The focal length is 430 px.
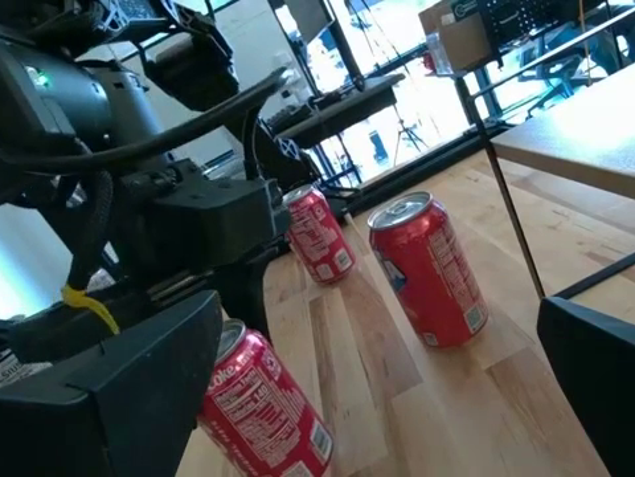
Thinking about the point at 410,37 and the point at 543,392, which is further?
the point at 410,37

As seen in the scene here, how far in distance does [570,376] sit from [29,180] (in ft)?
0.671

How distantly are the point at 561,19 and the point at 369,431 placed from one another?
2622 millimetres

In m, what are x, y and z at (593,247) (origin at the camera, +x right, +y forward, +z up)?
(0.251, 0.373, -0.008)

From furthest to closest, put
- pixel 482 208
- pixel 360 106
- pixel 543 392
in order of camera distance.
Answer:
pixel 360 106, pixel 482 208, pixel 543 392

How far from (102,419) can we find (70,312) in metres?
0.171

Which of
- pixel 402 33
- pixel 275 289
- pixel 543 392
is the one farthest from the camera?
pixel 402 33

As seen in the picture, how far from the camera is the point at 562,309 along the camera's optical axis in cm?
9.5

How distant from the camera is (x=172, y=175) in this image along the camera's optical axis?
257 mm

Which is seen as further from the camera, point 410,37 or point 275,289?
point 410,37

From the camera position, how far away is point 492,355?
1.063 ft

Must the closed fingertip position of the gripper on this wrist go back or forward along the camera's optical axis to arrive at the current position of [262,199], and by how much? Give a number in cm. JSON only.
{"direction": "forward", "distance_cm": 12.4}

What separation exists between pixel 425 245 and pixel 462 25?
2389 millimetres

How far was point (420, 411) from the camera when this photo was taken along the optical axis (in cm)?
31.4

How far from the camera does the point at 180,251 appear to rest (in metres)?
0.244

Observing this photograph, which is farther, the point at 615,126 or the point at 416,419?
the point at 416,419

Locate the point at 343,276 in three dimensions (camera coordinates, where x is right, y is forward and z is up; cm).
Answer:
(3.5, 57.0, -5.0)

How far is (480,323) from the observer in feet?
1.147

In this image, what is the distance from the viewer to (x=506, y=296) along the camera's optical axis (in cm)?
37.6

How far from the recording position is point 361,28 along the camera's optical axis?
3.362 metres

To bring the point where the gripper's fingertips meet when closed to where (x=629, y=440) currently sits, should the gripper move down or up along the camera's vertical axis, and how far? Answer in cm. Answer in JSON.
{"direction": "down", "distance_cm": 1.9}

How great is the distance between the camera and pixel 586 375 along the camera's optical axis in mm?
87

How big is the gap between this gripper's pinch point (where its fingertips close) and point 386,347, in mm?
307

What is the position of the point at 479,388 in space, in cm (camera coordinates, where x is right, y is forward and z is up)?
(11.8, 30.4, -10.9)

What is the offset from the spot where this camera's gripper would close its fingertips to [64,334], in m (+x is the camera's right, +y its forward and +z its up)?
(-0.134, 0.097, -0.025)

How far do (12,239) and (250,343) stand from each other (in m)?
3.411

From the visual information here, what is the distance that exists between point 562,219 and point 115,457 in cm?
47.0
